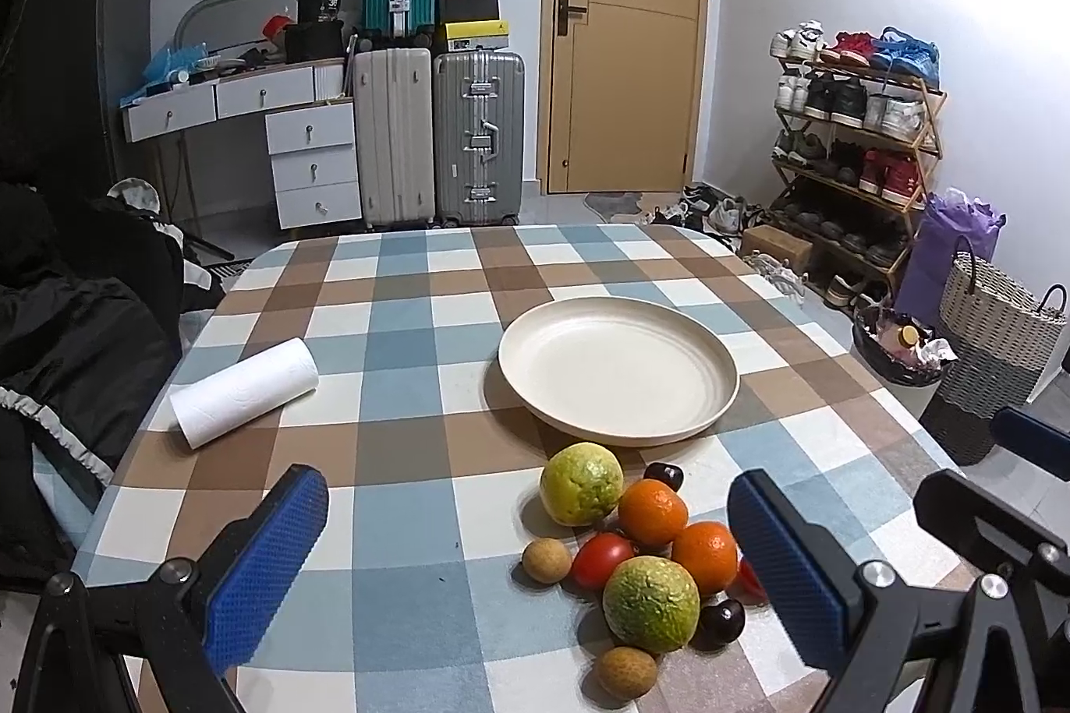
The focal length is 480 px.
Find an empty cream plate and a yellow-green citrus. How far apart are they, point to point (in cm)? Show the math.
Empty cream plate: at (617, 377), depth ≈ 39.8 cm
Yellow-green citrus: at (581, 482), depth ≈ 25.3 cm
Difference across the image ≈ 6.3 cm
Depth difference = 39.8 - 25.3 = 14.5 cm
Total distance = √(difference across the image² + depth difference²) = √(6.3² + 14.5²) = 15.8 cm
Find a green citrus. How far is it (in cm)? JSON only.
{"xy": [650, 605], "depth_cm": 18.5}
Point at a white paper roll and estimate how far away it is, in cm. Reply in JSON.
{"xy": [242, 390], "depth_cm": 31.6}
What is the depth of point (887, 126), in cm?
110.0
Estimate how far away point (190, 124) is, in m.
1.380
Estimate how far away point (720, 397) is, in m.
0.363
